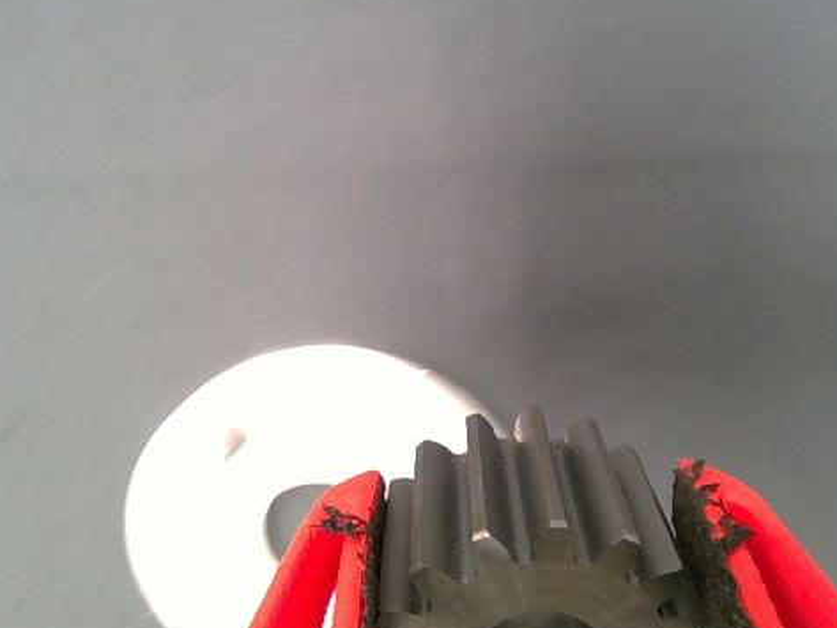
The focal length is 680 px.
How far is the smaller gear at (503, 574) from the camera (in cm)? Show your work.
Actual size: about 3.7 cm
Opposite edges: (383, 574), (689, 574)
Apparent size = 689 - 383 = 306 px
Depth = focal length * actual size / apparent size = 680 * 3.7 / 306 = 8.2 cm
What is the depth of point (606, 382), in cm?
22.7
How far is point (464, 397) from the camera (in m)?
0.23
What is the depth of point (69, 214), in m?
0.20
